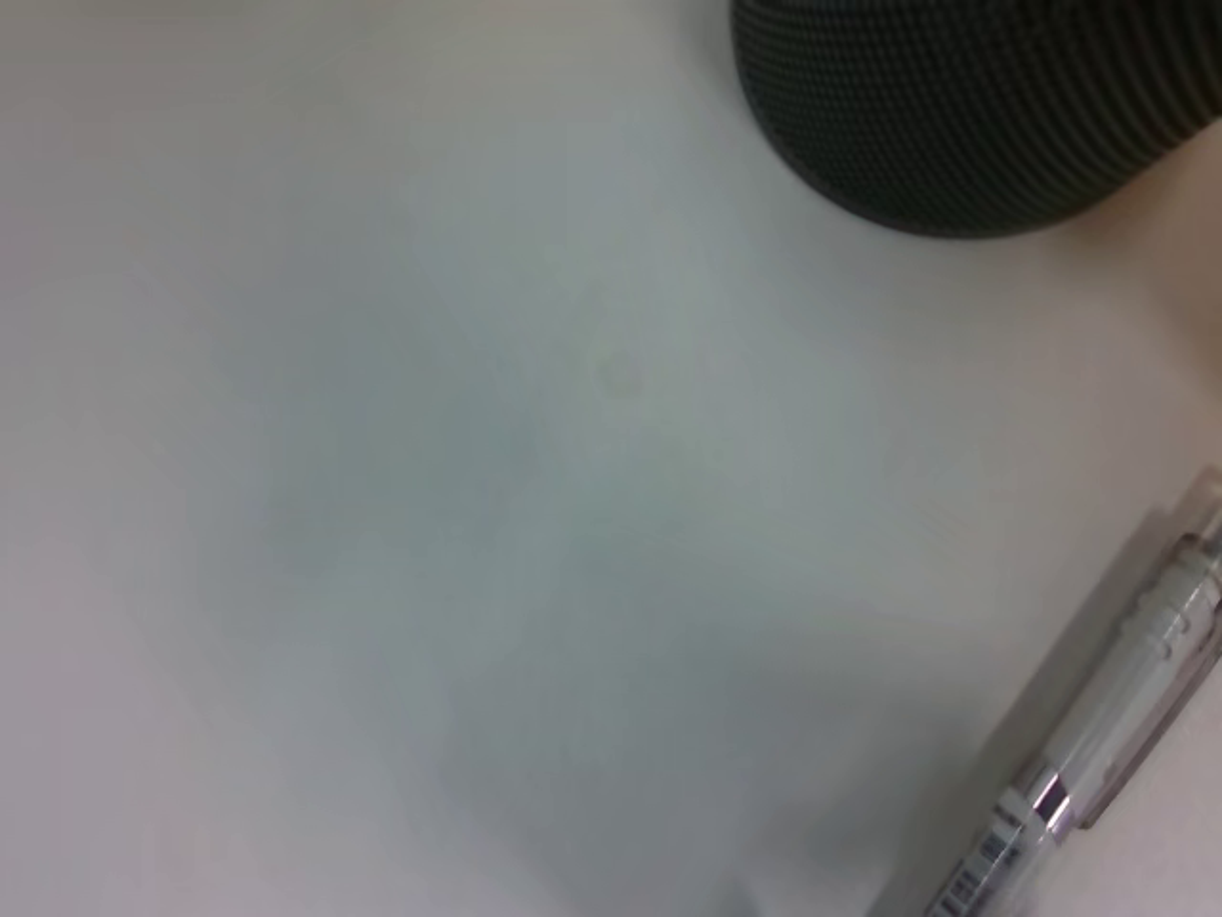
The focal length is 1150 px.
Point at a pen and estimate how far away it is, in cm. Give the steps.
Location: (1117, 734)
Opposite edges: (1072, 704), (1144, 754)
Size in the image = √((1144 − 1072)² + (754 − 704)²) = 88 px
Real size ≈ 1.4 cm
Distance = focal length × real size ÷ size in the image = 1150 × 1.4 ÷ 88 = 18.3 cm
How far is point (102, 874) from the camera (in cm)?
19.9
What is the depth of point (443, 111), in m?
0.200
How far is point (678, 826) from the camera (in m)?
0.194
